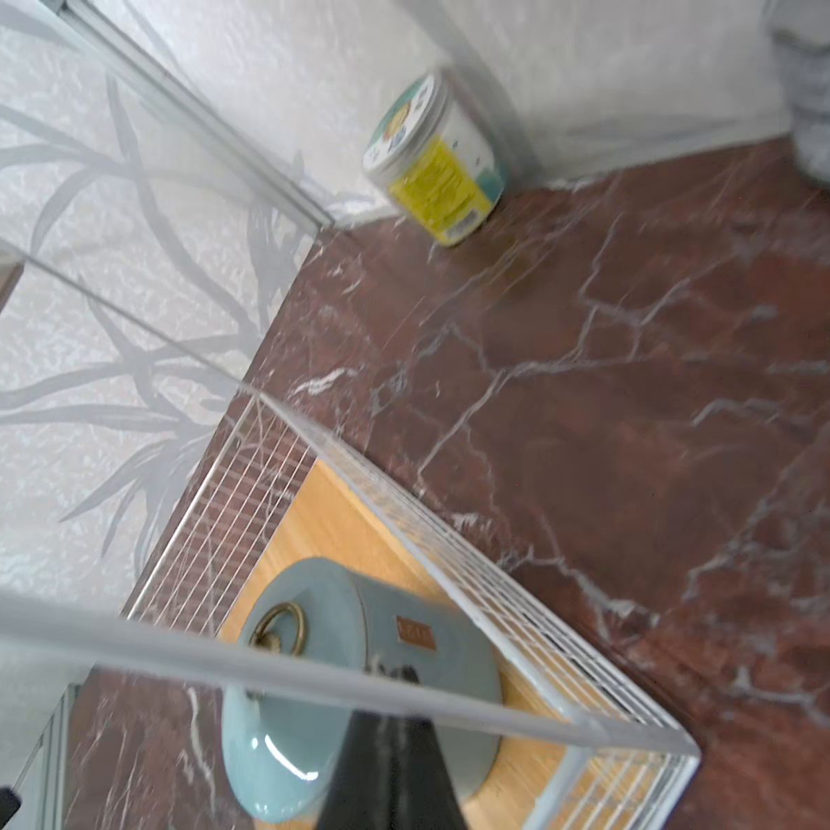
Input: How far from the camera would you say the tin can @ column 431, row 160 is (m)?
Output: Somewhere near 0.335 meters.
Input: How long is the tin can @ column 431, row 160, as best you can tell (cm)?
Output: About 10.7 centimeters.
